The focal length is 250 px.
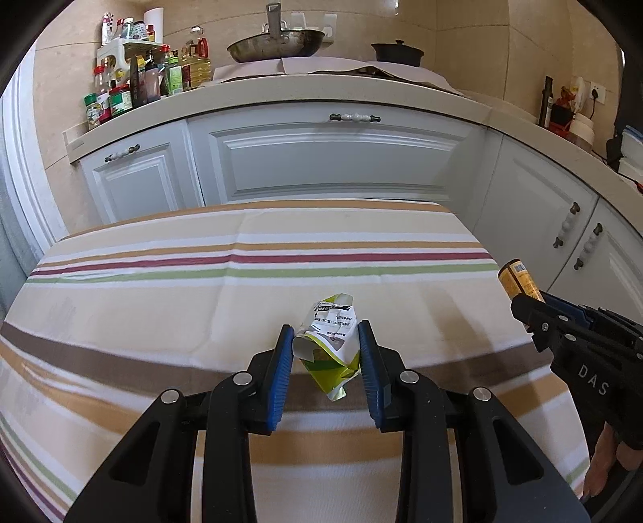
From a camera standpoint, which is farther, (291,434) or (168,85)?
(168,85)

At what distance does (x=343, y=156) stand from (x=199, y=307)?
1.690 feet

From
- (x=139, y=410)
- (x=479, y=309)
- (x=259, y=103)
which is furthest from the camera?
(x=259, y=103)

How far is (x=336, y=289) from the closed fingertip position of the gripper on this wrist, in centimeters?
8.3

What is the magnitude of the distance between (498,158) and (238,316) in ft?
2.463

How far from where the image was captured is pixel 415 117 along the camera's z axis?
504 mm

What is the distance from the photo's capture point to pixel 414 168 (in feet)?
2.002

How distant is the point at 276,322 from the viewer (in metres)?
0.183

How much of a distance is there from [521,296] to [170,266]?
1.042 ft

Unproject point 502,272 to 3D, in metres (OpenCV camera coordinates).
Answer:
(0.135, 0.002, 0.152)

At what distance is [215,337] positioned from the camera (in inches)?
6.69

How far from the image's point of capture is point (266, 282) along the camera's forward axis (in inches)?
8.43

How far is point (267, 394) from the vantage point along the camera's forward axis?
70 mm

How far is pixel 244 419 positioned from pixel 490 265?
0.281 metres

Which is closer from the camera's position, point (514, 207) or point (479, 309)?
point (479, 309)

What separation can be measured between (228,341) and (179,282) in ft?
0.297

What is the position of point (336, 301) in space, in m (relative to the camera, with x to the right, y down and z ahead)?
(0.006, 0.018, 0.135)

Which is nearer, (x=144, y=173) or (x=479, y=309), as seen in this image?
(x=479, y=309)

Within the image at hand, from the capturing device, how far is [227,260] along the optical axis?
0.771 feet

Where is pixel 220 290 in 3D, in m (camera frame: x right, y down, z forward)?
(-0.093, 0.018, 0.205)

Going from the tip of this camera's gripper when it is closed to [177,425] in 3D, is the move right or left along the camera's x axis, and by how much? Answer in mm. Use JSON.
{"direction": "left", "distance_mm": 41}

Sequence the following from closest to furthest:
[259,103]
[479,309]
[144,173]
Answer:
[479,309] < [259,103] < [144,173]

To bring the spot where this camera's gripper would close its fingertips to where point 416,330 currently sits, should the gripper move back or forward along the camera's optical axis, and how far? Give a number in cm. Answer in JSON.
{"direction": "forward", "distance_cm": 4.9}

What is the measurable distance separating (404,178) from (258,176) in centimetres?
39.5

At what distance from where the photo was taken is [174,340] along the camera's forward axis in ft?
0.536

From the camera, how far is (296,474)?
0.103 meters

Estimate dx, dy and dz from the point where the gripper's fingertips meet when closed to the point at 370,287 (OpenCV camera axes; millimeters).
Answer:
(40, -19, 83)
